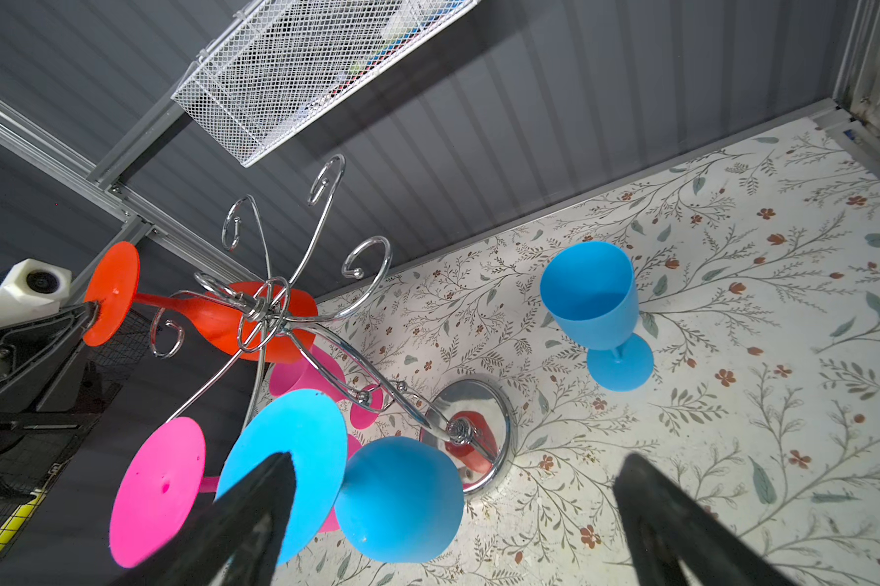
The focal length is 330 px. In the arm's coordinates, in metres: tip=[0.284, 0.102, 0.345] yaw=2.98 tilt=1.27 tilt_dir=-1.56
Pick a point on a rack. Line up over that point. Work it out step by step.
Rack: at (476, 399)
Going straight down, the gripper lands at: (634, 570)
Offset right in the picture ~ -0.142 m
Offset up in the picture ~ 0.182 m
Picture right, in the arm's axes = (cos(yaw), sin(yaw)) = (cos(2.98), sin(2.98)) = (-0.987, 0.161)
Picture up, in the arm's axes = (-sin(yaw), cos(yaw)) = (-0.161, -0.987)
Move = offset right * picture right + offset up * picture up = -0.142 * (-0.987, 0.161) + 0.182 * (-0.161, -0.987) = (0.111, -0.202) m
New position = tip + move = (0.284, 0.102) + (0.111, -0.202) = (0.395, -0.100) m
Length of the move = sqrt(0.111**2 + (-0.202)**2) = 0.230 m
Lined up before moving (within 0.02 m)? 0.230 >= 0.02, so no
